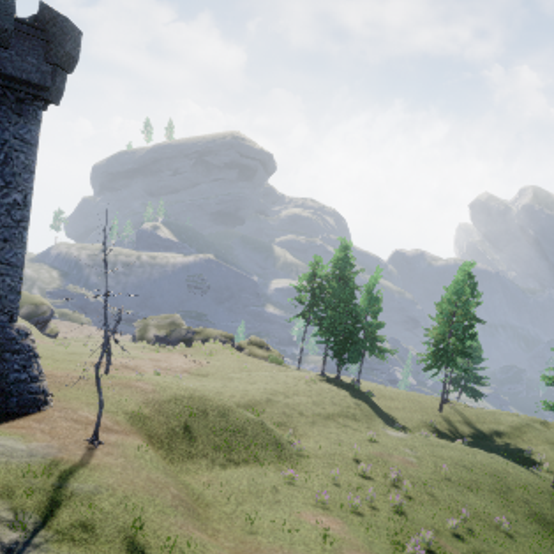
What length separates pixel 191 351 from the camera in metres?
60.5

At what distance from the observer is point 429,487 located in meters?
27.1

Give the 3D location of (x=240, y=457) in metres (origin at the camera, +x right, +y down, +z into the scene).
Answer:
(-1.55, 8.34, 25.68)

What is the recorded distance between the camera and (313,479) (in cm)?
2518

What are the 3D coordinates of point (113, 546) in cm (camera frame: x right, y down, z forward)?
(-430, 724, 1520)

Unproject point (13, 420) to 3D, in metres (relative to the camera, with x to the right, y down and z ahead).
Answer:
(-9.87, 5.52, 21.96)

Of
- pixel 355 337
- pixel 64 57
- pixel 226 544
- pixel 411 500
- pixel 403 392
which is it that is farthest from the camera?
pixel 403 392

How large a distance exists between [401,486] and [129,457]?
13299mm

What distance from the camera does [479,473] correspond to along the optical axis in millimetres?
30586

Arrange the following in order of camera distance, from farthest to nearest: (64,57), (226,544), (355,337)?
(355,337)
(64,57)
(226,544)

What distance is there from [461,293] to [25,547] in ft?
132

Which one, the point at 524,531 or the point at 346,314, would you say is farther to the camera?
the point at 346,314

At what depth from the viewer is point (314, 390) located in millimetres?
40549

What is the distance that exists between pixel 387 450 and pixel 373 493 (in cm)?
814

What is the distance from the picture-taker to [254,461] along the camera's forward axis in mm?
25228

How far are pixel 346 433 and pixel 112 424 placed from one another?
15.2 m

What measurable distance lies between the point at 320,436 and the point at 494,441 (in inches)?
761

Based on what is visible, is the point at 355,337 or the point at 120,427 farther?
the point at 355,337

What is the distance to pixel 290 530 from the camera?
59.6 ft

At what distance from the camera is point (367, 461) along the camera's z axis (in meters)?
27.0

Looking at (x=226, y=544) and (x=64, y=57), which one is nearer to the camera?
(x=226, y=544)

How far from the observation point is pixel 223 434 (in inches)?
1056

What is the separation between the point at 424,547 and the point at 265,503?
6185mm
